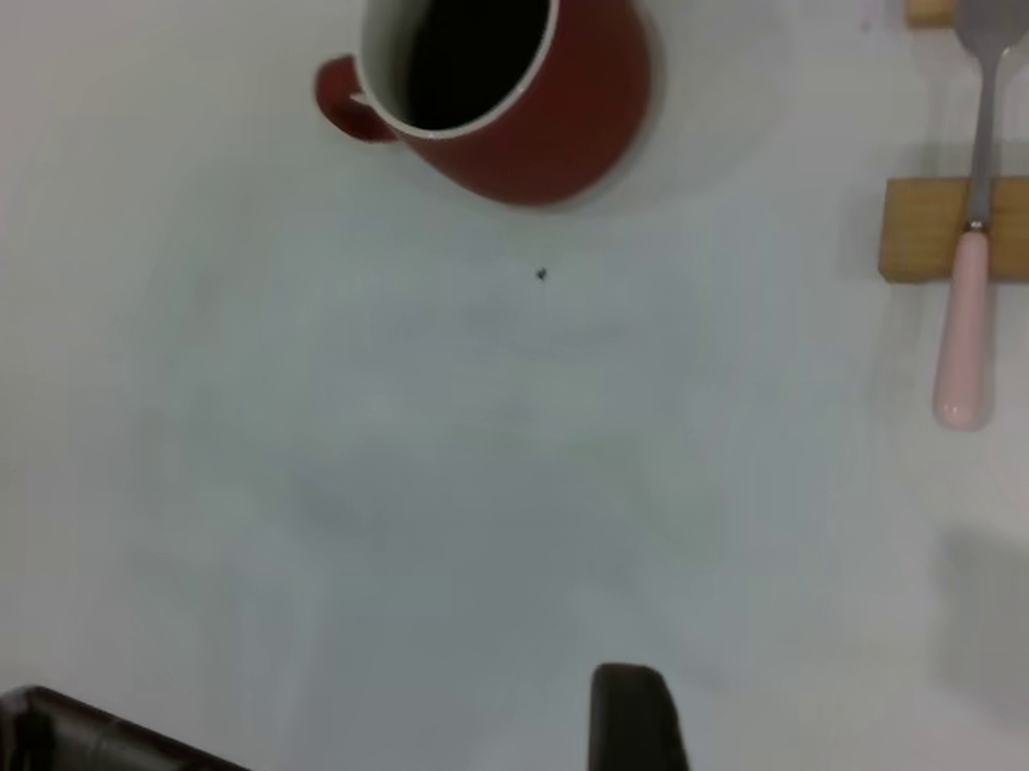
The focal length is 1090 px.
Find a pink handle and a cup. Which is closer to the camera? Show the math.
Pink handle: at (959, 404), depth ≈ 35.4 cm
Cup: at (570, 117), depth ≈ 39.4 cm
Comparison: 35.4 < 39.4
Answer: pink handle
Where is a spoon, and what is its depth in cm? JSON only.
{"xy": [966, 346], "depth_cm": 35.0}
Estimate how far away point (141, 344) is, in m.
0.559
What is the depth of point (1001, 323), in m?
0.372
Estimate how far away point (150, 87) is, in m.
0.569
